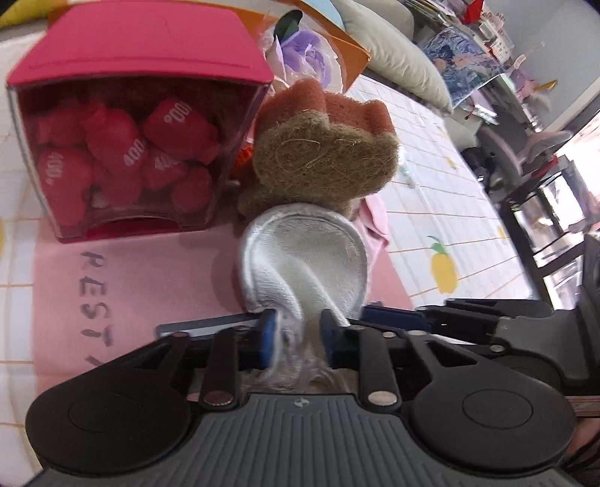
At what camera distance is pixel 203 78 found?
0.287ft

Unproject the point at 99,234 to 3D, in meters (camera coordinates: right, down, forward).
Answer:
(-0.128, -0.010, 0.144)

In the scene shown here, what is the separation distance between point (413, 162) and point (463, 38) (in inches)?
34.56

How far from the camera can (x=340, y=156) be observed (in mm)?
127

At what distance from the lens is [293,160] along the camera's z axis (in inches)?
5.01

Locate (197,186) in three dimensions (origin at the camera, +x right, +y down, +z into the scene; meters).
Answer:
(-0.060, -0.037, 0.151)

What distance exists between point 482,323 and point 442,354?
0.305 feet

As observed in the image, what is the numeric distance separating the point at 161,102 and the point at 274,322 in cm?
11.0

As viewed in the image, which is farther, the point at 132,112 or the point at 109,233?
the point at 109,233

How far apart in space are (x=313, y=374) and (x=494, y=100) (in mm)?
1925

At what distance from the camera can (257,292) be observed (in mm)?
144

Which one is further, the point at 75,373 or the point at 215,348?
the point at 75,373

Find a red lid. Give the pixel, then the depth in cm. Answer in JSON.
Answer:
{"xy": [139, 49], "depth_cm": 7.6}

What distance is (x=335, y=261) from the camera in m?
0.17

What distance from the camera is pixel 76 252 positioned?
134mm

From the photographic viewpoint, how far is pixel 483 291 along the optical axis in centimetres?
33.1

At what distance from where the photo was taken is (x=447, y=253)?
1.066ft

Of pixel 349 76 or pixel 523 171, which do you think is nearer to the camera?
pixel 349 76
